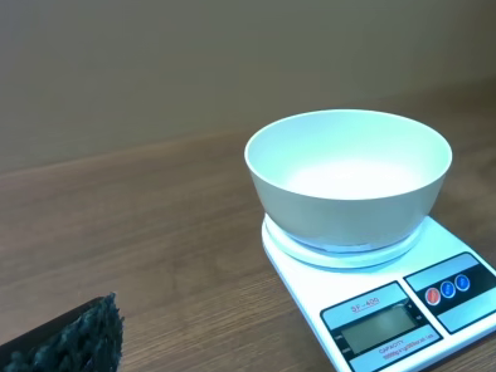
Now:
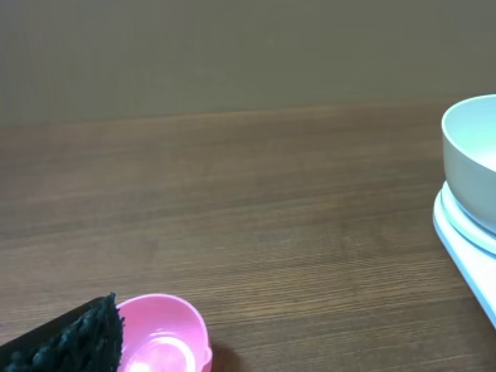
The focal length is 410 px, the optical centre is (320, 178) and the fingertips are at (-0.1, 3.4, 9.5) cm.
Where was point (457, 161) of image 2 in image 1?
[258, 186]
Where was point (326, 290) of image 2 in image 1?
[155, 336]
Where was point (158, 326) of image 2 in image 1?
out of view
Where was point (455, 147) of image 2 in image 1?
[256, 174]
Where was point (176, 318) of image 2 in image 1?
out of view
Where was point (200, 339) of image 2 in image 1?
out of view
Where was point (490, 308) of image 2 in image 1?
[309, 316]
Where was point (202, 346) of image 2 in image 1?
out of view
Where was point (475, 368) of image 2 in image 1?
out of view
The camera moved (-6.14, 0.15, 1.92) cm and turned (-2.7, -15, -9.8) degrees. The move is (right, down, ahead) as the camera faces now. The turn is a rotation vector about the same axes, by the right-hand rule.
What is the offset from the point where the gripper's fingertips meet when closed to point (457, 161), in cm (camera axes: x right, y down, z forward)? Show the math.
Same point in image 1: (258, 186)
Lens distortion: small
Corrected for the turn = (258, 186) rotated by (2.7, 15, 9.8) degrees = (367, 165)
Shift in x = 367 − 457 = -90 px
Pixels from centre = 367 − 320 = 47 px
Depth = (focal length × move right − pixels from centre × move ahead) / shift = (410 × (-6.14) − 47 × 1.92) / (-90) = (-2517.4 − 90.24) / (-90) = -2607.64 / (-90) = 29.0 cm
Right of the camera = (x − centre x) × depth / focal length = (457 − 320) × 29.0 / 410 = 9.7 cm
Down from the camera = (y − centre y) × depth / focal length = (161 − 178) × 29.0 / 410 = -1.2 cm
Offset = (right, down, depth) − fingertips = (9.7, -1.2, 29.0) − (-0.1, 3.4, 9.5) = (9.8, -4.6, 19.5) cm
Between the fingers? no
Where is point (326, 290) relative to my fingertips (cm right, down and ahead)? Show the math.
Same point in image 1: (155, 336)
Lens distortion: small
Corrected for the turn = (155, 336) rotated by (2.7, 15, 9.8) degrees = (251, 285)
Shift in x = 251 − 326 = -75 px
Pixels from centre = 251 − 320 = -69 px
Depth = (focal length × move right − pixels from centre × move ahead) / shift = (410 × (-6.14) − (-69) × 1.92) / (-75) = (-2517.4 − (-132.48)) / (-75) = -2384.92 / (-75) = 31.8 cm
Right of the camera = (x − centre x) × depth / focal length = (326 − 320) × 31.8 / 410 = 0.5 cm
Down from the camera = (y − centre y) × depth / focal length = (290 − 178) × 31.8 / 410 = 8.7 cm
Offset = (right, down, depth) − fingertips = (0.5, 8.7, 31.8) − (-0.1, 3.4, 9.5) = (0.6, 5.3, 22.3) cm
Between the fingers? no
